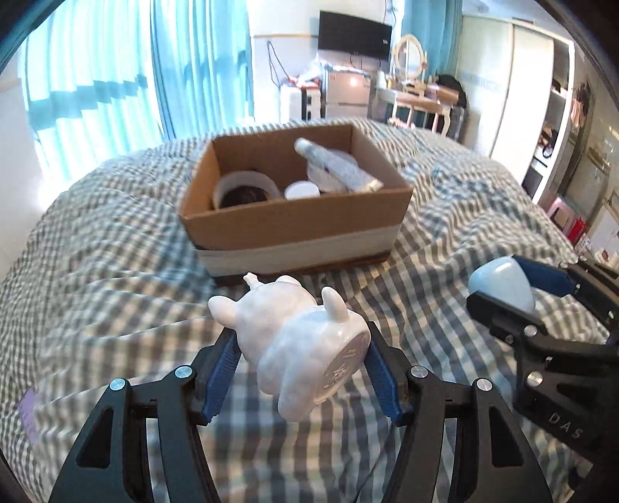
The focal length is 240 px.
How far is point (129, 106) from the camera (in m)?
1.022
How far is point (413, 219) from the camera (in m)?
0.295
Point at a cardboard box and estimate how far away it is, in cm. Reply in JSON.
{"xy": [276, 236], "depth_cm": 21.2}
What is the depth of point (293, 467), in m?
0.111
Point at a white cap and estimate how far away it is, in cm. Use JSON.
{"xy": [301, 189], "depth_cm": 21.7}
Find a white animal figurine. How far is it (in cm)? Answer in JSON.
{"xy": [304, 348], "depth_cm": 7.7}
